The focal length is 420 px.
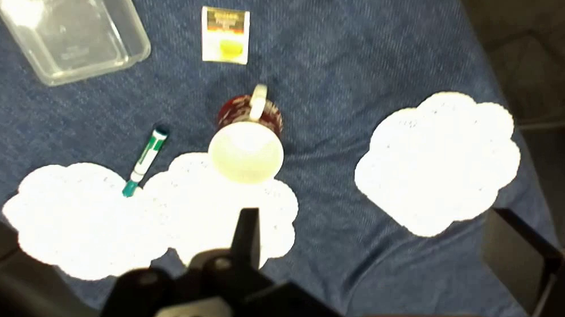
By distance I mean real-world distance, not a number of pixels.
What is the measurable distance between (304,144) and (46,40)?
0.35 metres

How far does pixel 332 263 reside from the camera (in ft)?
2.47

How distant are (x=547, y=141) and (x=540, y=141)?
1.3 centimetres

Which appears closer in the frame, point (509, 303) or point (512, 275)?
point (512, 275)

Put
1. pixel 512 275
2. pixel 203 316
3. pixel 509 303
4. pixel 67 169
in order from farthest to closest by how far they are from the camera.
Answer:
pixel 509 303, pixel 67 169, pixel 512 275, pixel 203 316

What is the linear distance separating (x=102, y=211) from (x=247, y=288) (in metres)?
0.64

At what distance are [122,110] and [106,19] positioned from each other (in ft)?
0.43

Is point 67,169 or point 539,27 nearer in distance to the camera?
point 67,169

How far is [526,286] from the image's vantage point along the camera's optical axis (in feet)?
0.42

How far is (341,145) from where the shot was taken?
627mm

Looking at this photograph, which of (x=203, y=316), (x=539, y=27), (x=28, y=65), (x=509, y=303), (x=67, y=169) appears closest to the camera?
(x=203, y=316)

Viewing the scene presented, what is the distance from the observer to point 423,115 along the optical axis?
0.60 meters

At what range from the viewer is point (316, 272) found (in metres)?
0.76

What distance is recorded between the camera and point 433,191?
67.6cm

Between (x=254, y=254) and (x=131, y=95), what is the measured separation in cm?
49.7

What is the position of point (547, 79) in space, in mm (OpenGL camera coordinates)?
(885, 263, -1391)

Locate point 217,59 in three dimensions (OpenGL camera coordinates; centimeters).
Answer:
(-8.5, 12.9, -55.3)

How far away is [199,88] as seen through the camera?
57.2 cm

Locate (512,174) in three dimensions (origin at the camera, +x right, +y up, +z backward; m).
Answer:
(0.369, -0.025, -0.662)

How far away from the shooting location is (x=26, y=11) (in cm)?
48.7

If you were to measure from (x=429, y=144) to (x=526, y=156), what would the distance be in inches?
6.69

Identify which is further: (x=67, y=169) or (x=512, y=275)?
(x=67, y=169)

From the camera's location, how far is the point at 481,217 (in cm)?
71.0
